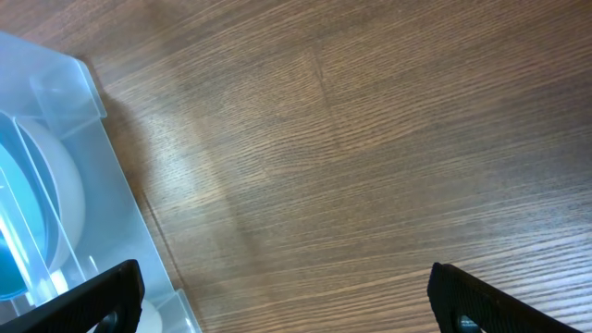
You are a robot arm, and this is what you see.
- Is the container at [48, 91] higher or lower than the gripper's aim point in the wrist camera, and by what distance?
- up 0.9 inches
- How far must you still advance to be level with the container at [48, 91]?
- 7.5 inches
- does the gripper need to shift left to line up with the container at [48, 91]
- yes
